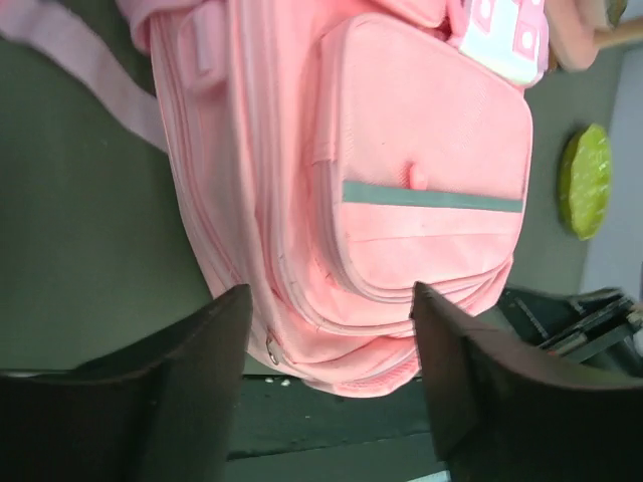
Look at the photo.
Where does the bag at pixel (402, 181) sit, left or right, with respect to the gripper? Right.
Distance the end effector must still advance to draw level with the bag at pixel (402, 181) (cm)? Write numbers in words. Nine centimetres.
